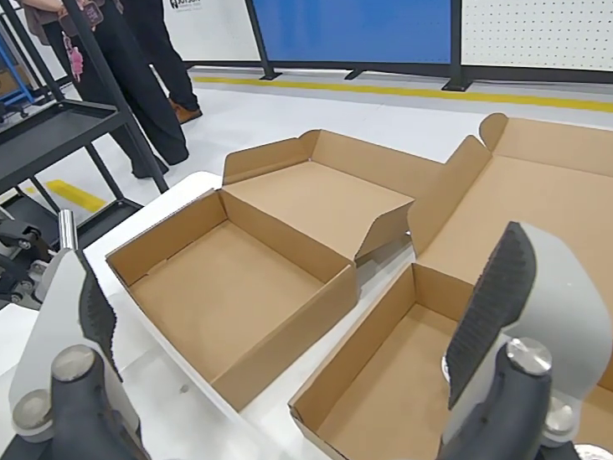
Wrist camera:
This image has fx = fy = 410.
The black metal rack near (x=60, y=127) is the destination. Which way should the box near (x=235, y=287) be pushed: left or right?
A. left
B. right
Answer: A. left
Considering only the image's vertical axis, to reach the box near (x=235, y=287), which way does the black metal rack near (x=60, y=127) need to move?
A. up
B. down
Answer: B. down
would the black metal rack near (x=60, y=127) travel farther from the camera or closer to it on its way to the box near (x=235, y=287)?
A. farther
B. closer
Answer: B. closer
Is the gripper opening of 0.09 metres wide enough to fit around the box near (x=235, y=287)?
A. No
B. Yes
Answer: A. No
